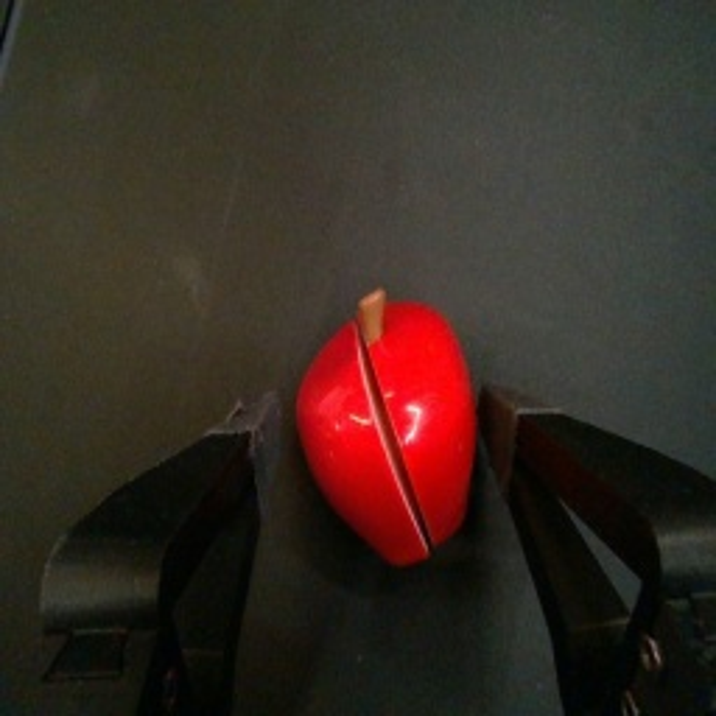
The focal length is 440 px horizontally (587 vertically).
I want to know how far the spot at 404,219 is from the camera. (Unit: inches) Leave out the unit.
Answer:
6.4
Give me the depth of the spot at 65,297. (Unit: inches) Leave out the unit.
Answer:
6.8
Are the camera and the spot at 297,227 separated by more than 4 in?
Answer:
Yes.
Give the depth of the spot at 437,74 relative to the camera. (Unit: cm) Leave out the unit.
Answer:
16.5
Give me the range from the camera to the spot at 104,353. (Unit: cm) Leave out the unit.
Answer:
17.1
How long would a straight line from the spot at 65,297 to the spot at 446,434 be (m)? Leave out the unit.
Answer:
0.154
